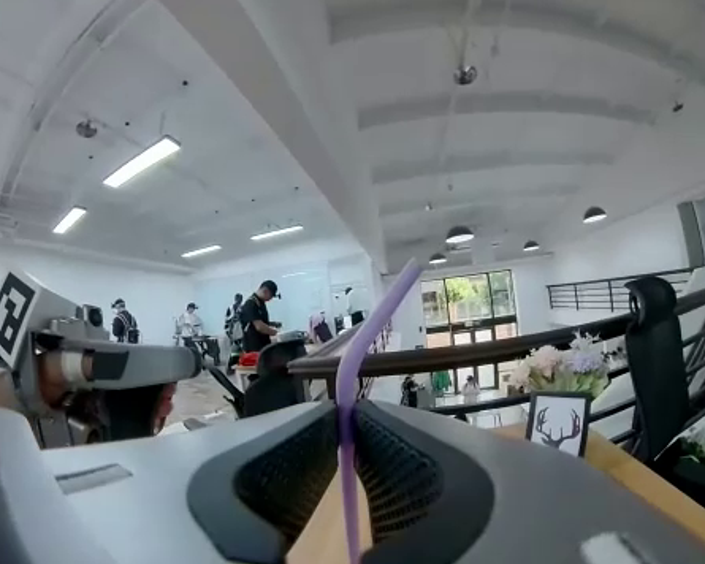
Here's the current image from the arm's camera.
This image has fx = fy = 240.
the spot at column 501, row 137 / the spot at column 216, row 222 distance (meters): 6.56
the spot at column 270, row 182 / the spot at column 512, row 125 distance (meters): 4.50
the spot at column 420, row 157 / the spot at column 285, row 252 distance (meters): 4.01
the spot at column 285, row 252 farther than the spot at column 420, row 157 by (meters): 2.15
